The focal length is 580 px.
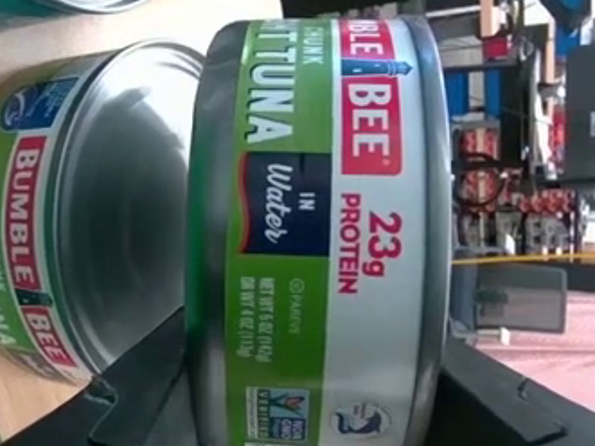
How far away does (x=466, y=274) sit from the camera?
4009 millimetres

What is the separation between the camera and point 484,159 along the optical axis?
3099mm

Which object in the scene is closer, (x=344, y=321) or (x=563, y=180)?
(x=344, y=321)

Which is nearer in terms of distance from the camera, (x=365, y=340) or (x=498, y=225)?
(x=365, y=340)

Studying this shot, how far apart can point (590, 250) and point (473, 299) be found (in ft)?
2.874

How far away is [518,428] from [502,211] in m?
4.060

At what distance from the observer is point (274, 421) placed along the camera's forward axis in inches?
3.30

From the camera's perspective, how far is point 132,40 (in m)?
0.169

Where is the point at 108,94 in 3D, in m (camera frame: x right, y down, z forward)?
(-0.038, -0.026, 0.114)

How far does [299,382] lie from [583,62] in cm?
304.2

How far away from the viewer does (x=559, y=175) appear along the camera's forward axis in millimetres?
2727

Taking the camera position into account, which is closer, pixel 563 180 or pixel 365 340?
pixel 365 340

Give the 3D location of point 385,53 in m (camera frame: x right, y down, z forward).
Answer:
(0.013, -0.025, 0.087)

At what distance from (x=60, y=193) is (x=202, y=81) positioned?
0.127 ft

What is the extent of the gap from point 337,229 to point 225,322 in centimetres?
1.9

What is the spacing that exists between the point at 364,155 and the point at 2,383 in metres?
0.101

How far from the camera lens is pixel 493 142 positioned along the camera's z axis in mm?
3121

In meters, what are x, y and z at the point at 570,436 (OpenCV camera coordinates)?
(0.029, 0.022, 0.063)

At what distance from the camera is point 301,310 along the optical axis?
0.250 feet

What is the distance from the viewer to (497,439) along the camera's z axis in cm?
6.6

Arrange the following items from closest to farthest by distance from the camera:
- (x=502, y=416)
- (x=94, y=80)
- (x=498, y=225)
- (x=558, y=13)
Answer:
(x=502, y=416)
(x=94, y=80)
(x=558, y=13)
(x=498, y=225)

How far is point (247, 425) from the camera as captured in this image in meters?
0.085

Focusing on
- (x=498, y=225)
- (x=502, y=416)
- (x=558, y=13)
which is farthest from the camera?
(x=498, y=225)
